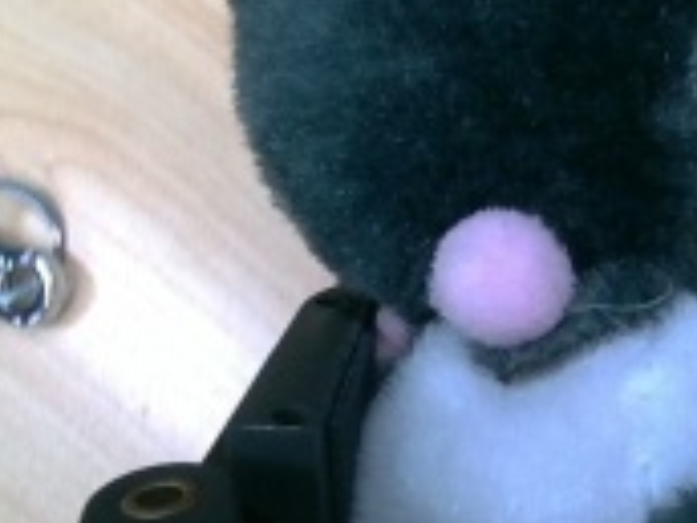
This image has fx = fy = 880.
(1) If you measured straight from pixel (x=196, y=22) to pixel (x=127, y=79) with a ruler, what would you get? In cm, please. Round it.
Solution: 2
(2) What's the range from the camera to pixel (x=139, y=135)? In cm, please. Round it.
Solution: 23
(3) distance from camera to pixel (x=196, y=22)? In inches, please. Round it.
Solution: 9
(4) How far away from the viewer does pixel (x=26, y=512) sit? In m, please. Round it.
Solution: 0.22
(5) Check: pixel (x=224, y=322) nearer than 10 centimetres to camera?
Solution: No.
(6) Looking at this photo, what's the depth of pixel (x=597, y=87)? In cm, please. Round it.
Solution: 7
